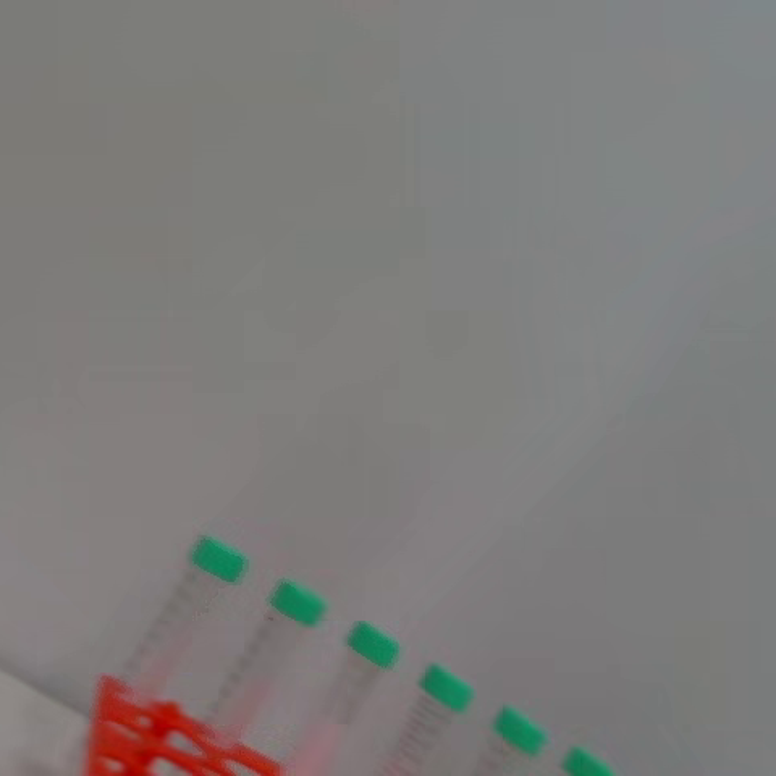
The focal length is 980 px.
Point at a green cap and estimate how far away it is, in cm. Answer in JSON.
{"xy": [443, 686], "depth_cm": 36.8}
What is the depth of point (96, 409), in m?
0.484
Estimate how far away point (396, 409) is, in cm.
49.6
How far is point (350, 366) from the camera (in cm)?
49.3
